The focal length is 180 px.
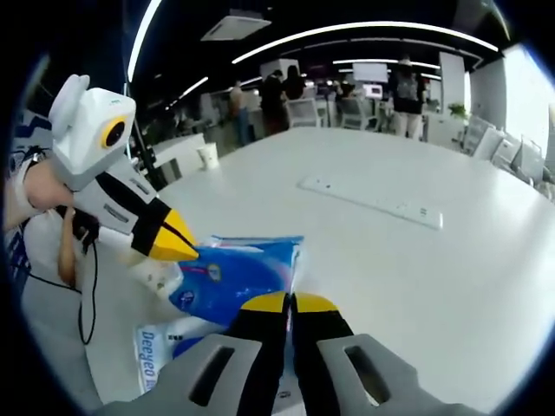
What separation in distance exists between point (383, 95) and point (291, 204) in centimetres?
317.3

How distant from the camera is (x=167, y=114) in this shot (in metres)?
3.52

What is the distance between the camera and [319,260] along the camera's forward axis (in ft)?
0.74

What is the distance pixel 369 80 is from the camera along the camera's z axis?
2.22 meters

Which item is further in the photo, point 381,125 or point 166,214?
point 381,125

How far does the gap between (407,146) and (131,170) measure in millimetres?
764

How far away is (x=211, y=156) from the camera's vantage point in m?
0.58

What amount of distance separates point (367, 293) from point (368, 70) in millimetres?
3350

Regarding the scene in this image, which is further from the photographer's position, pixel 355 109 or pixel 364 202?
pixel 355 109

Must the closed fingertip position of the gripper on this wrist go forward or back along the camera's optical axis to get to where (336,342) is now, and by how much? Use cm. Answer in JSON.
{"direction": "back", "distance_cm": 7.3}

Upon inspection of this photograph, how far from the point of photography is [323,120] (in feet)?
9.54

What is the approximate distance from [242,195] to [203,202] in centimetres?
10.0

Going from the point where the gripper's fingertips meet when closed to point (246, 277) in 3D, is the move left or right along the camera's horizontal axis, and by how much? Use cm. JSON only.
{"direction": "left", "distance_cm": 4.5}

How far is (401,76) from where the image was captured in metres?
1.45

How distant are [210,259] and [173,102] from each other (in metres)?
5.30

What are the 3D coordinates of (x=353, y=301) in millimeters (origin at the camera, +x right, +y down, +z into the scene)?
(72, 96, 171)

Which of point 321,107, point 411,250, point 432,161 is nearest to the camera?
point 411,250

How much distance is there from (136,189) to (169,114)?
5126mm

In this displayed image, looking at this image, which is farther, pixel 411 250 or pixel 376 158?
pixel 376 158

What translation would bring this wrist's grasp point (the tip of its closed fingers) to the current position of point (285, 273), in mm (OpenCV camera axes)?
(-11, -8, 8)

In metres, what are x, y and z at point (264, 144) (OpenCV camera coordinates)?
(-0.089, -0.289, 0.751)

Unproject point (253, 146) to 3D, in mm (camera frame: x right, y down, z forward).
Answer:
(-138, -278, 750)

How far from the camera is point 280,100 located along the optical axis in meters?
2.74

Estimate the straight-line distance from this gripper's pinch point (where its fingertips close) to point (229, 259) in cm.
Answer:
6.9

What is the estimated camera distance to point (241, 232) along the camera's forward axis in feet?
0.96

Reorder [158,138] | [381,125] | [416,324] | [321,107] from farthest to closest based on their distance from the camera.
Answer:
[158,138] → [321,107] → [381,125] → [416,324]

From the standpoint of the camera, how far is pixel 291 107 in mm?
2458
